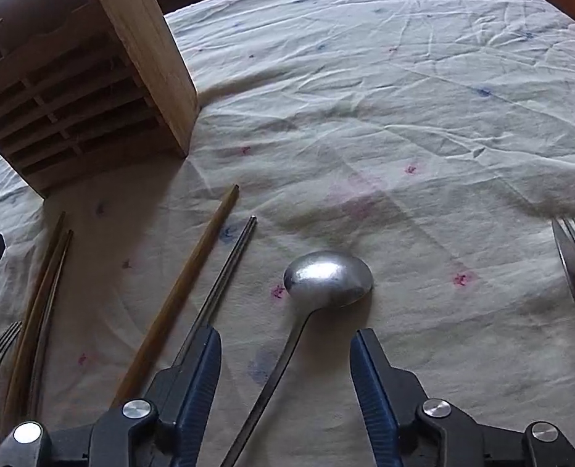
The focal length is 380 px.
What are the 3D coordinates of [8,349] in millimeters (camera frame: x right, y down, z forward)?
(-165, 68, 173)

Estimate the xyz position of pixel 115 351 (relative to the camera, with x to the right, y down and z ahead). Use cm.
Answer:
(-8.1, 5.6, 16.1)

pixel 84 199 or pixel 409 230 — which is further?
pixel 84 199

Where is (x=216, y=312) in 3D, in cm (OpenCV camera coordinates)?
(-3.1, 3.4, 16.0)

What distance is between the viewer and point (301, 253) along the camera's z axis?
16.6 centimetres

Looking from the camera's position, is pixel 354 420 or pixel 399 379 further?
pixel 354 420

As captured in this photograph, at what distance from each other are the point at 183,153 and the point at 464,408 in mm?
208

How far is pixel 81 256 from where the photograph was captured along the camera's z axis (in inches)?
8.05

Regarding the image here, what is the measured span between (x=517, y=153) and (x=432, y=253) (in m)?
0.076

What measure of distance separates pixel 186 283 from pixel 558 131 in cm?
21.2

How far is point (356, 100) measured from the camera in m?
0.220

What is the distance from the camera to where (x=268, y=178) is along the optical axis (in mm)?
200

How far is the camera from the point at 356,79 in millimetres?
234

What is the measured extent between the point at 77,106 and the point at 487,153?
0.768 feet

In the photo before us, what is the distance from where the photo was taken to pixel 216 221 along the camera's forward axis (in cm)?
18.8

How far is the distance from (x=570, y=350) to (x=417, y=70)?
192mm

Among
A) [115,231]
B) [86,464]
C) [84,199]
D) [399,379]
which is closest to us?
[86,464]

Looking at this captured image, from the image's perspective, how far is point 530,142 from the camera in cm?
16.7

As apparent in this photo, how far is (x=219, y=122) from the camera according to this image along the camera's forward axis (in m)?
0.245

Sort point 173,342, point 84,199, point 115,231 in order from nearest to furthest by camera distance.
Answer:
point 173,342, point 115,231, point 84,199

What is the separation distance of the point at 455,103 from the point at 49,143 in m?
0.263

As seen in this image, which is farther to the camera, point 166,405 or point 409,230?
point 409,230

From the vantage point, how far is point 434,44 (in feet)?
0.792
